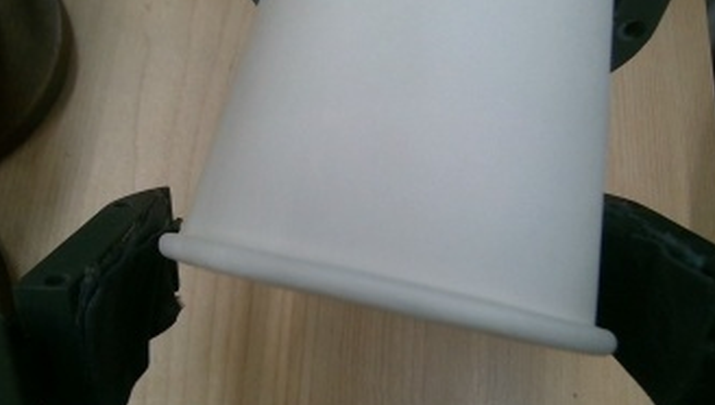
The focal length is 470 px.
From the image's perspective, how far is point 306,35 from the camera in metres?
0.063

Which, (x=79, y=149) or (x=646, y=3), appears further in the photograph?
(x=79, y=149)

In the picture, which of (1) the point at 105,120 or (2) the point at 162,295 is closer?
(2) the point at 162,295

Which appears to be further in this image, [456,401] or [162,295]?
[456,401]

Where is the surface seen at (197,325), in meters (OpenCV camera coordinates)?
(-0.056, 0.043, 0.160)

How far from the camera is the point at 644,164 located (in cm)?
21.6

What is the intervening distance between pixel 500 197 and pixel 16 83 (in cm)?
17.2

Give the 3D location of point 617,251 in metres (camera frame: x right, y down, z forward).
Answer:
(0.040, 0.008, 0.076)

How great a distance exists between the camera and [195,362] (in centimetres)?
15.7

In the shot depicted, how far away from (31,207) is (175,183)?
50mm

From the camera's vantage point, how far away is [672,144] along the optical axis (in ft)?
0.730

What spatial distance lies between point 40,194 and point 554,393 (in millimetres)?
202

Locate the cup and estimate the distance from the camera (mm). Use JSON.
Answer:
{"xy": [400, 164], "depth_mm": 54}

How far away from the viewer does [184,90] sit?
17.8 cm

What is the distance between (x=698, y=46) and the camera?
9.45 inches

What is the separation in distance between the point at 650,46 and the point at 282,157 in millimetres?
238

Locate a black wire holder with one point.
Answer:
(29,66)

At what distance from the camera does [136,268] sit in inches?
2.76

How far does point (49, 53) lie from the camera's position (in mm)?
160
